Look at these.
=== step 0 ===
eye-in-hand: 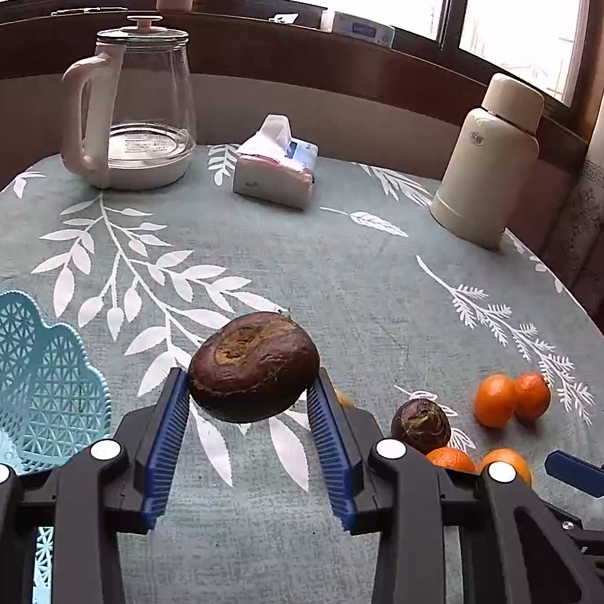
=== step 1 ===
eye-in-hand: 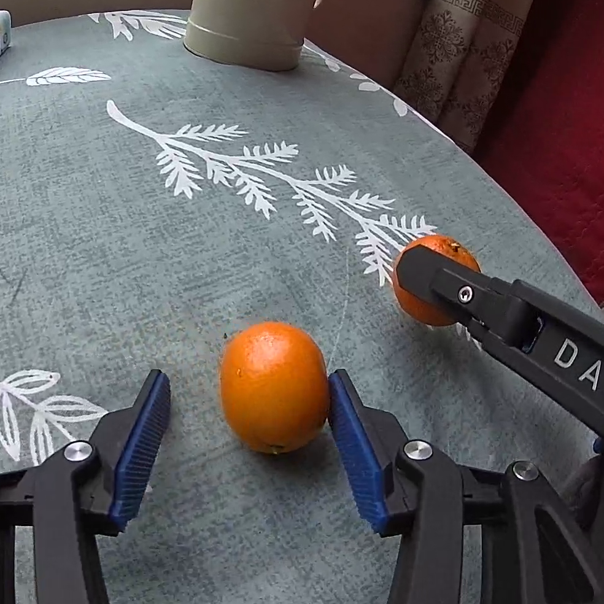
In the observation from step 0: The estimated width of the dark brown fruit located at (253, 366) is 3.8 cm.
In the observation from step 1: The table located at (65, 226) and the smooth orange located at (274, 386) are 12.2 cm apart.
